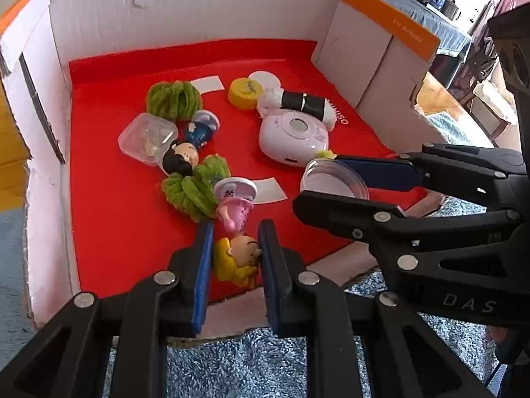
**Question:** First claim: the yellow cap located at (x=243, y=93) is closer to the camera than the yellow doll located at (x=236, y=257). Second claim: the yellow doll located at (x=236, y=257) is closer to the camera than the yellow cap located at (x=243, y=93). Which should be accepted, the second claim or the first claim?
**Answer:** The second claim

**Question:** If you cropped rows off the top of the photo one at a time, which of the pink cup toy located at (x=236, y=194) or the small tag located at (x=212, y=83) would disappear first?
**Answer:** The small tag

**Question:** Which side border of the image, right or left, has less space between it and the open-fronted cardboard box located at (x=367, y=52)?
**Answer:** Right

